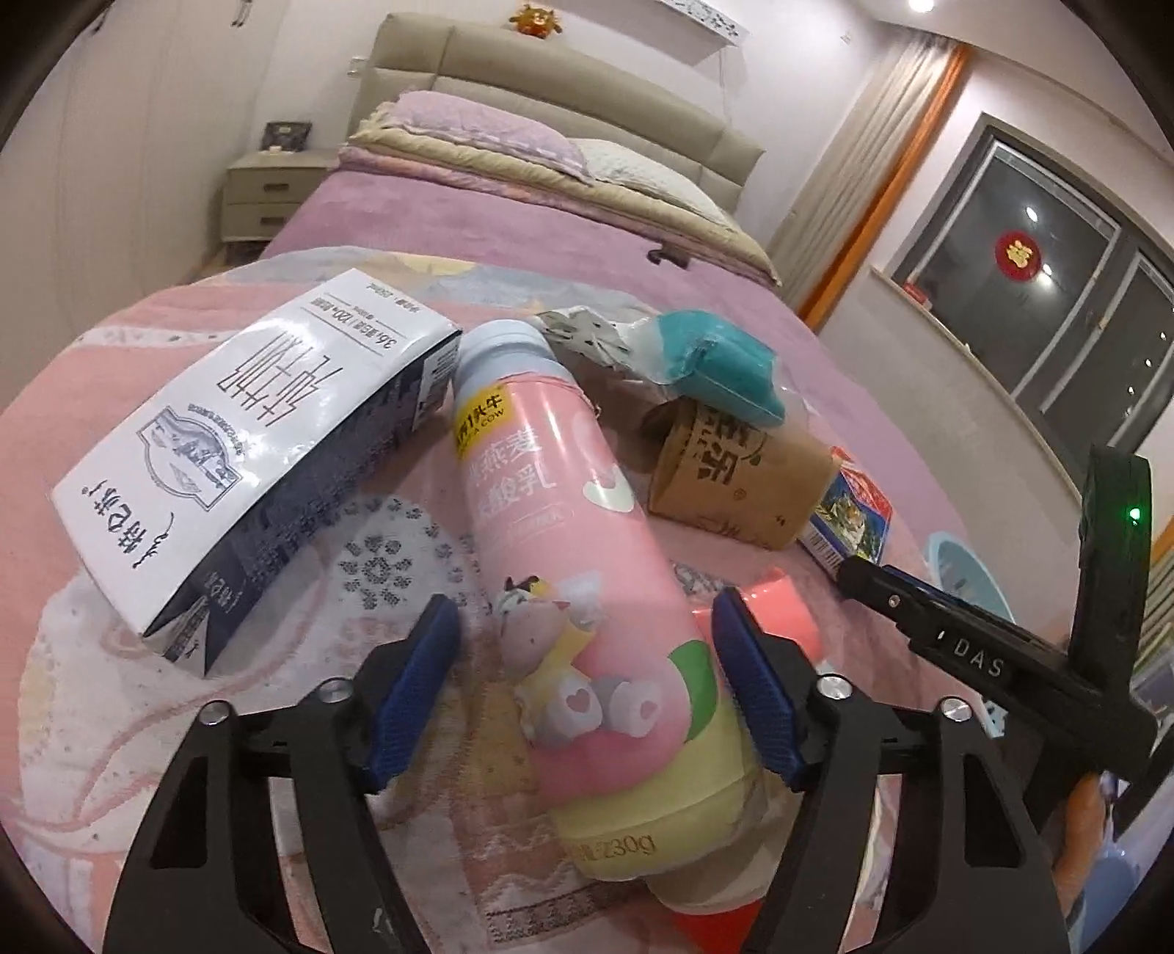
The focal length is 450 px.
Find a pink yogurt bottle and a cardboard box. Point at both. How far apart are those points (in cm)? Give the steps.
Pink yogurt bottle: pixel (642, 753), depth ≈ 7.6 cm
Cardboard box: pixel (202, 494), depth ≈ 7.3 cm
Difference across the image ≈ 10.8 cm
Depth difference = 7.6 − 7.3 = 0.3 cm
Distance = √(difference across the image² + depth difference²) = √(10.8² + 0.3²) = 10.8 cm
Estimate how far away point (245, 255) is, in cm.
127.4
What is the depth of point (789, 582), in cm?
15.2
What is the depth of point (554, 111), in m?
1.365
